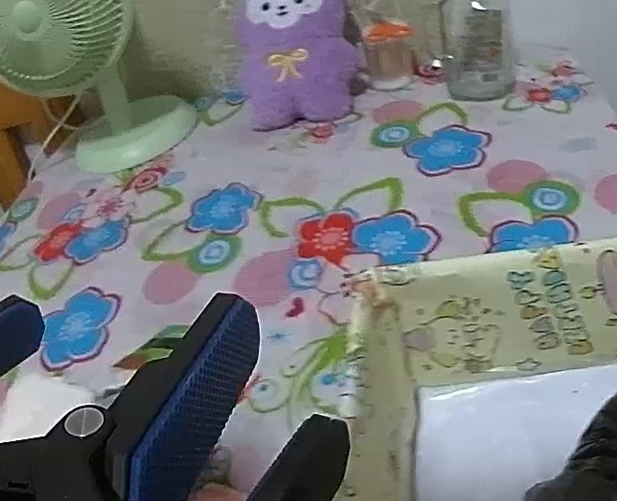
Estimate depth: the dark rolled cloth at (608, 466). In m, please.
It's roughly 0.212 metres from the lens.
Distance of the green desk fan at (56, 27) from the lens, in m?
The green desk fan at (56, 27) sits about 0.521 metres away.
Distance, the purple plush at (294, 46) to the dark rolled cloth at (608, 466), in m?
Just about 0.526 metres.
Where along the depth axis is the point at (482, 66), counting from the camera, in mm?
569 millimetres from the camera.
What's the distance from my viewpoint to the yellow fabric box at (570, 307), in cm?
The yellow fabric box at (570, 307) sits about 26.4 centimetres away.
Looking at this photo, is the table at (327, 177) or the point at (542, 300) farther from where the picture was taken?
Looks like the table at (327, 177).
